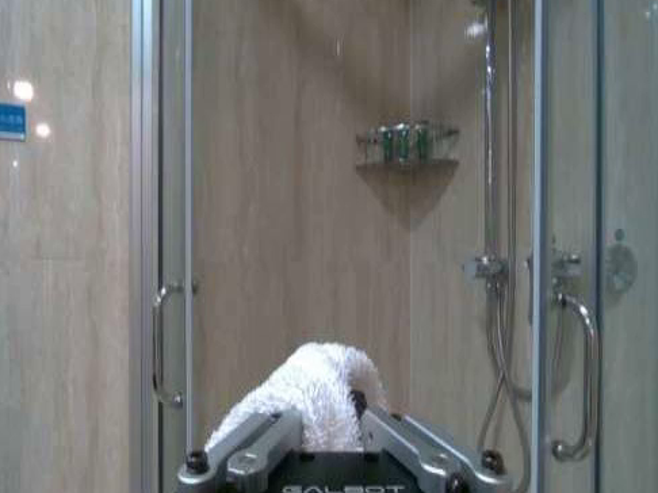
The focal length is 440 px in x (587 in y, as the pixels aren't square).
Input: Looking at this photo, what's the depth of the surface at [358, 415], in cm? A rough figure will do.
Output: about 18 cm
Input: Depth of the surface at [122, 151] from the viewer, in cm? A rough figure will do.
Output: about 106 cm
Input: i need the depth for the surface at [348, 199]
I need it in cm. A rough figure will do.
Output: about 136 cm
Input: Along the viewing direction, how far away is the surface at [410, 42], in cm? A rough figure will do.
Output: about 146 cm
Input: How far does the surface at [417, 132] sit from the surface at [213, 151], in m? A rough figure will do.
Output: about 0.60 m
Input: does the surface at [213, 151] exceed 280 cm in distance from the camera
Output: no
